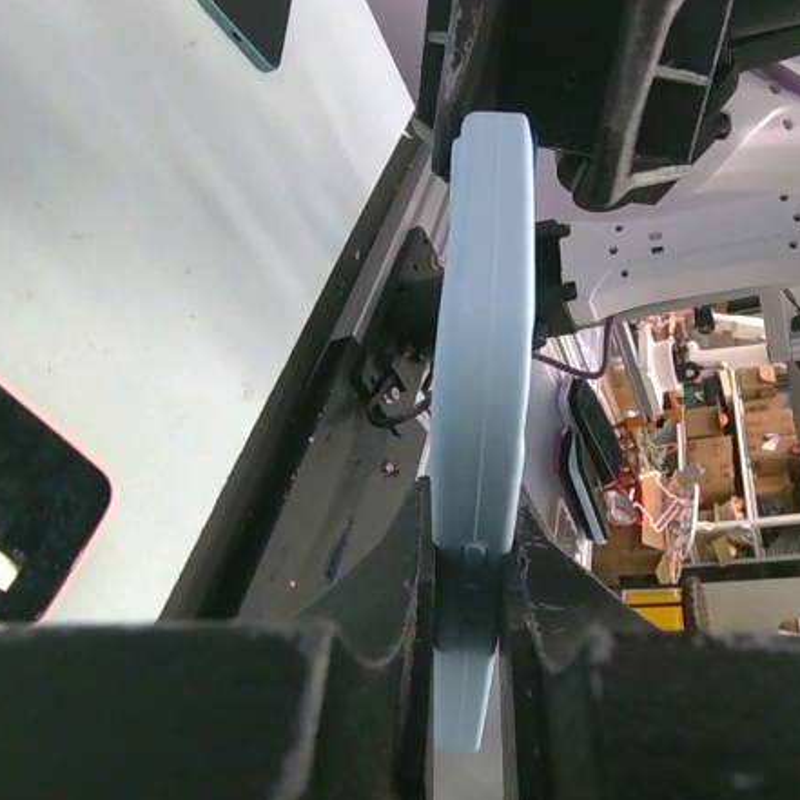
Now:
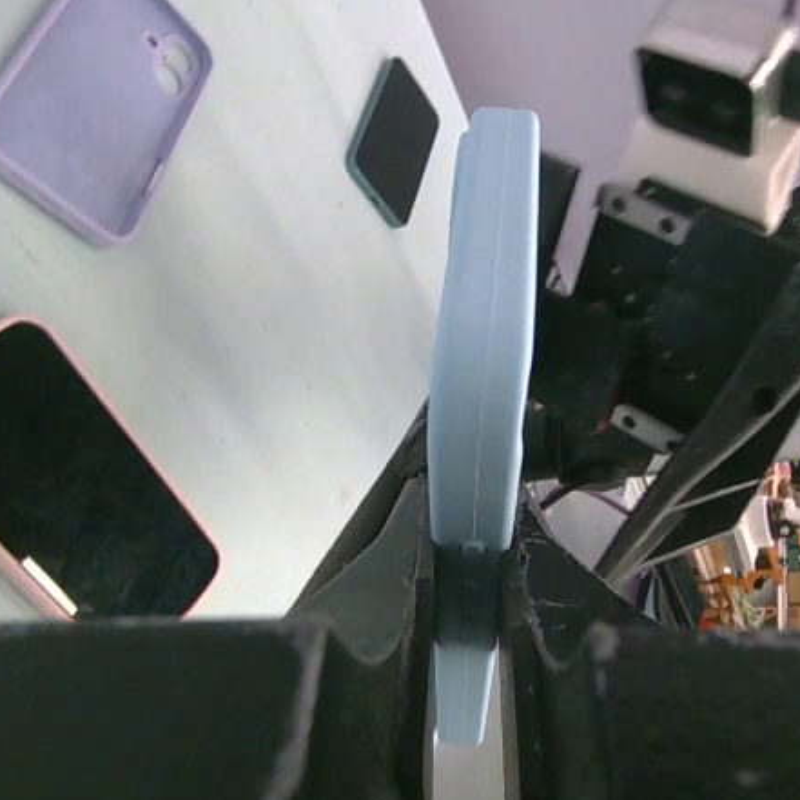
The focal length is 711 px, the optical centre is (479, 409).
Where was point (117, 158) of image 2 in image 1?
out of view
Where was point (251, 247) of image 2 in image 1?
[85, 101]
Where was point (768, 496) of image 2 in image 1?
[670, 340]
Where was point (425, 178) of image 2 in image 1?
[292, 11]
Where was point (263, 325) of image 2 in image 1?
[119, 200]
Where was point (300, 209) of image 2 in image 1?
[142, 49]
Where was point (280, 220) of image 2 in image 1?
[118, 64]
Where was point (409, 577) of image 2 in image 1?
on the gripper
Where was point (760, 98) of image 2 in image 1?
out of view
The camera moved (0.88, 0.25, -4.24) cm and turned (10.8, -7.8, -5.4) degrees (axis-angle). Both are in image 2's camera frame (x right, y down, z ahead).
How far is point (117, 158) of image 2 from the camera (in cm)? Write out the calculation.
In image 1: out of view, so can't triangulate
Depth by eye ≈ 34.2 cm
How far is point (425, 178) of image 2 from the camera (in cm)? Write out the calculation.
In image 1: (292, 11)
Lens distortion: small
Without the rotation = (292, 11) rotated by (-10.8, 7.8, 5.4) degrees = (432, 169)
Parallax in y = 169 − 178 = -9 px, too small to triangulate
Depth by eye ≈ 61.2 cm
